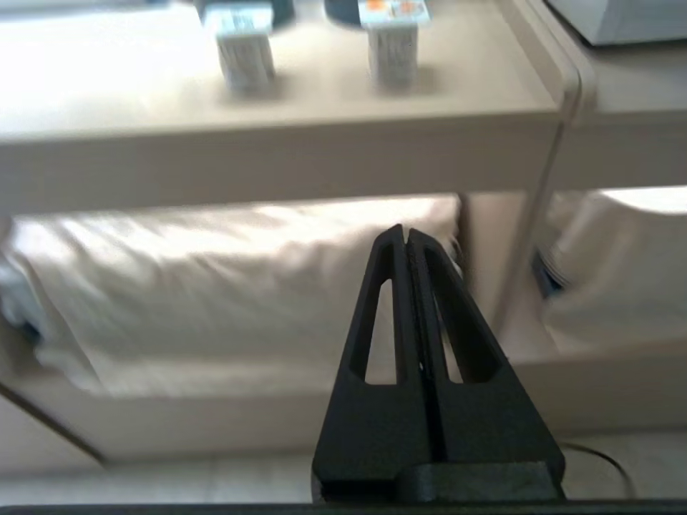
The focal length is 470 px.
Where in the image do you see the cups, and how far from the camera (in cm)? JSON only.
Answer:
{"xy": [243, 46], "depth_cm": 43.5}

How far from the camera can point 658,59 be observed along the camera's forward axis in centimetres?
46.7

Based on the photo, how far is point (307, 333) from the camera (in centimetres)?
80.2

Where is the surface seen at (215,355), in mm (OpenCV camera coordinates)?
(-226, 174, 830)

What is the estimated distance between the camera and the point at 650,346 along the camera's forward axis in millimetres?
808

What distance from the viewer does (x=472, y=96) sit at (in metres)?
0.439

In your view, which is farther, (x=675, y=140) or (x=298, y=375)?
(x=298, y=375)

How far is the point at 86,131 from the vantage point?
1.433 feet

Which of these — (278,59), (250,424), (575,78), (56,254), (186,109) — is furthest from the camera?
(250,424)

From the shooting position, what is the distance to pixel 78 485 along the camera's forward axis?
1107mm

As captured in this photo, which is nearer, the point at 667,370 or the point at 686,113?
the point at 686,113

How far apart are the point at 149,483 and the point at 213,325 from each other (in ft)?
1.821

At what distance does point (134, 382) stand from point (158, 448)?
0.322 m

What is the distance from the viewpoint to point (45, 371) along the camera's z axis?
0.849m

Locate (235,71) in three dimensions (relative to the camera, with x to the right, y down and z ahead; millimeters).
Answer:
(-104, -179, 454)

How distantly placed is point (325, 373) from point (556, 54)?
1.951 ft

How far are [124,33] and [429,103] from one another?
1.308 feet

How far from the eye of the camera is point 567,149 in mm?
454
